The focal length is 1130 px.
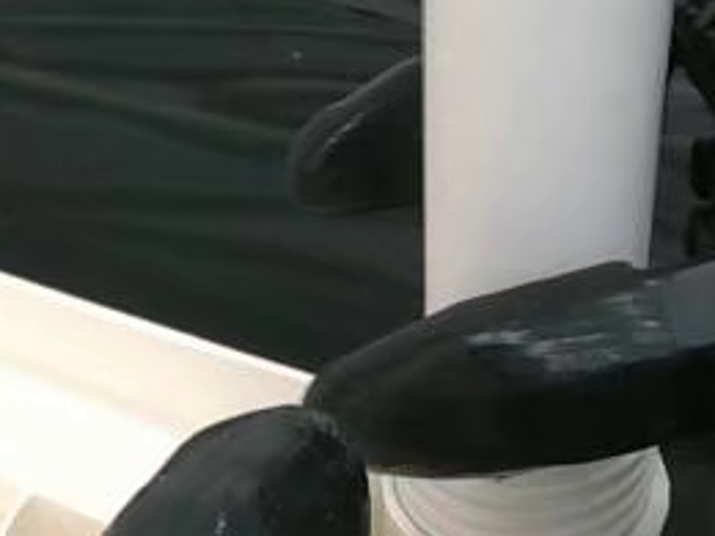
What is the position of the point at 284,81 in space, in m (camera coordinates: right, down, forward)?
(-0.028, -0.073, 0.460)

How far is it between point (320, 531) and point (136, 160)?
13.41 inches

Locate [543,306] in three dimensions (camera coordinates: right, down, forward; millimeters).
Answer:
(24, 5, 146)

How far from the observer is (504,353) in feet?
0.470

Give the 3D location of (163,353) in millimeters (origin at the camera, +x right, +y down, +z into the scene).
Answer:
(-38, 17, 225)

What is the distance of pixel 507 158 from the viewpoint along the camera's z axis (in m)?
0.166

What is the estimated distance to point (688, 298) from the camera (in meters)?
0.145

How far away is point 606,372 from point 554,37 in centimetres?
4.9

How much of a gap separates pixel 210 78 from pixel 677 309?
34.7cm

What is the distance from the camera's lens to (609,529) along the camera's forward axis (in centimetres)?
19.9

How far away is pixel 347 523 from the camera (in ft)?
0.314

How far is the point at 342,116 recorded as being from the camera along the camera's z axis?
226mm

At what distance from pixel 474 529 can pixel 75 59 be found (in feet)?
1.146

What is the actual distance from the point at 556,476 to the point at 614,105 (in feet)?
0.207

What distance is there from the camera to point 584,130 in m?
0.164

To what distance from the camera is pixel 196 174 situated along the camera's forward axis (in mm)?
404

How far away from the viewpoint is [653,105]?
16.9 cm
